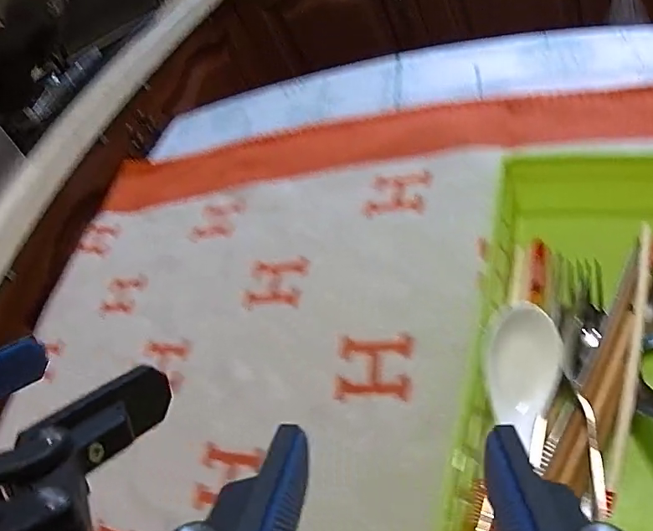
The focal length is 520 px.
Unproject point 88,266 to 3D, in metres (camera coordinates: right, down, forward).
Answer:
(-0.253, -0.002, 0.501)

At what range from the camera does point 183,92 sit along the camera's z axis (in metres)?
0.796

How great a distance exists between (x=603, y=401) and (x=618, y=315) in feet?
0.160

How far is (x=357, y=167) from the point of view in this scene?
420 mm

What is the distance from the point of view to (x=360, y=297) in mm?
329

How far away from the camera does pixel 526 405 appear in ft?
0.723

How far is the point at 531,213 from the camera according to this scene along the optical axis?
0.314 meters

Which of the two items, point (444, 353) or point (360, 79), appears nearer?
point (444, 353)

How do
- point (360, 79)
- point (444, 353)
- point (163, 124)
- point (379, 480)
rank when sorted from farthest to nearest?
point (163, 124) > point (360, 79) > point (444, 353) > point (379, 480)

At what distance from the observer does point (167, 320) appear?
395 millimetres

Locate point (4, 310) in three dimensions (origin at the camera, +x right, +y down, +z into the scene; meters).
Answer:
(-0.362, 0.042, 0.490)

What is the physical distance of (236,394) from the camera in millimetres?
318

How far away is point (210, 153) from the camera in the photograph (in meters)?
0.542

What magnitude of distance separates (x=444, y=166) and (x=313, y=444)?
228mm

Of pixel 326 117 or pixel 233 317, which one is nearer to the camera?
pixel 233 317

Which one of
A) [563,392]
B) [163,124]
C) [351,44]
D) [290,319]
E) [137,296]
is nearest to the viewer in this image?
[563,392]

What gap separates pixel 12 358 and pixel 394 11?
91.7 cm

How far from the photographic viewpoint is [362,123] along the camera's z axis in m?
0.462

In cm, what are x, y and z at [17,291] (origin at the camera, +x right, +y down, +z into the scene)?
(-35.6, 2.2, 50.9)

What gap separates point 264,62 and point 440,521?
1.001 metres

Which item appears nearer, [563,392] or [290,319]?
[563,392]

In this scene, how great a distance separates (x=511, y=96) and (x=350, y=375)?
0.930 feet

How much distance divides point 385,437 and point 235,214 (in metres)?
0.258
